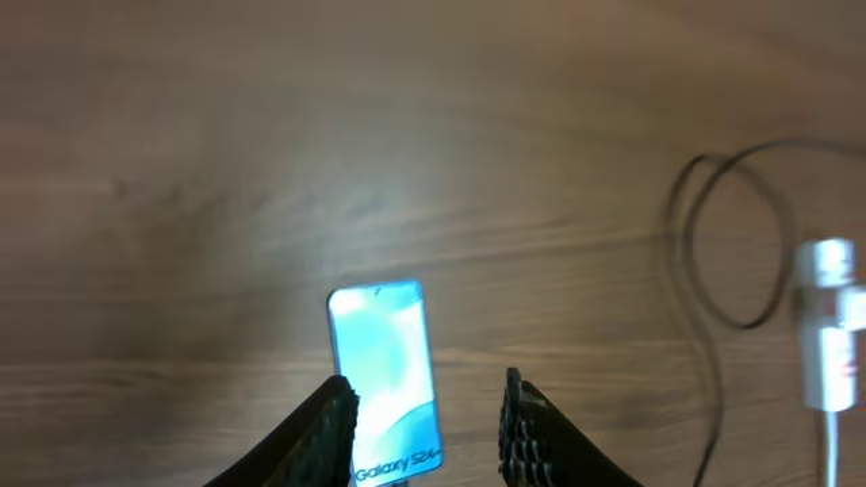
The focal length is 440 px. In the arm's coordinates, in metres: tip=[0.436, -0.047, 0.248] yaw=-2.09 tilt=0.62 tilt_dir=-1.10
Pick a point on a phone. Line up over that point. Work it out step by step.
Phone: at (374, 310)
Going straight down, the gripper lands at: (308, 302)
Gap right in the picture ~ 0.050 m
Gap up in the picture ~ -0.006 m
Picture right, in the arm's axes = (cos(yaw), sin(yaw)) = (cos(-2.09), sin(-2.09)) = (-0.496, -0.868)
Picture up, in the arm's axes = (-sin(yaw), cos(yaw)) = (0.868, -0.496)
Move = gap right * picture right + gap up * picture up = 0.050 * (-0.496, -0.868) + (-0.006) * (0.868, -0.496) = (-0.030, -0.040) m
Goal = tip + move = (0.436, -0.047) + (-0.030, -0.040) = (0.406, -0.087) m
Distance to move = sqrt((-0.030)**2 + (-0.040)**2) = 0.050 m
Lined up already (within 0.02 m)? 0.050 >= 0.02, so no
